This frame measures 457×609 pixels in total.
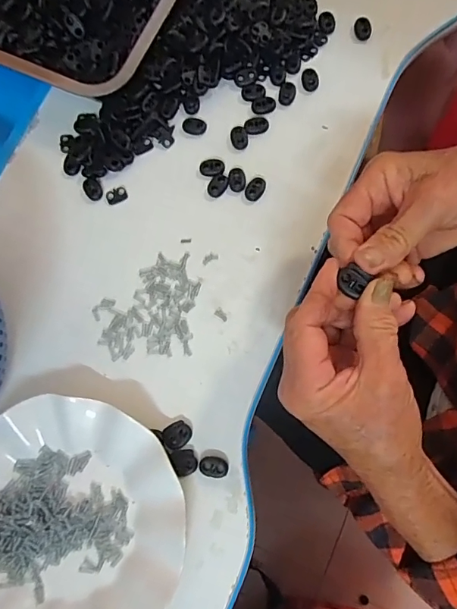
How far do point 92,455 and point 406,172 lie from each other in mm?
300

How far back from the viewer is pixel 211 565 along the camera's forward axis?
0.32 meters

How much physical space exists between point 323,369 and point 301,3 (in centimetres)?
35.9

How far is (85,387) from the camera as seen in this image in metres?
0.36

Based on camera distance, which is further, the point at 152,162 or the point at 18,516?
the point at 152,162

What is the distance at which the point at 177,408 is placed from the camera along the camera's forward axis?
351 mm

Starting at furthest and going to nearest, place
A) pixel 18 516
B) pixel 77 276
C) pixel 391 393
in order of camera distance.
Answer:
pixel 77 276 → pixel 18 516 → pixel 391 393

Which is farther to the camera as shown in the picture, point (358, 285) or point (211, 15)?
point (211, 15)

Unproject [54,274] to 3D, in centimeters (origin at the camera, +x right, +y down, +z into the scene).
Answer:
(-15.0, -2.5, 38.9)

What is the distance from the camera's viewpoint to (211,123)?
40.6 cm

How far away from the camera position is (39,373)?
366mm

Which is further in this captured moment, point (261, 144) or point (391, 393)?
point (261, 144)

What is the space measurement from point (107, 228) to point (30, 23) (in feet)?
0.61

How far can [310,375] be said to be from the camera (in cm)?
24.4

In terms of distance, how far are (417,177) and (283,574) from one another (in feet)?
2.98

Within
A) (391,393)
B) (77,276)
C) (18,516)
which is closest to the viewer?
(391,393)

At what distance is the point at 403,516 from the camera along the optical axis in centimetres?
25.8

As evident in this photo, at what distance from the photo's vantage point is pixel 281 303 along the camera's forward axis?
0.37 m

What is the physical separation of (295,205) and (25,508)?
0.32 metres

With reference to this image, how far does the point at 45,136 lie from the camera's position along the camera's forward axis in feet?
1.38

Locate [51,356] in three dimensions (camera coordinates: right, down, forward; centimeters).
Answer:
(-14.6, 4.3, 36.9)

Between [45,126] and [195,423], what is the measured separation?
0.31m

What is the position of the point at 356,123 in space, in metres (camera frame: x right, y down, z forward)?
(0.115, -0.162, 0.399)
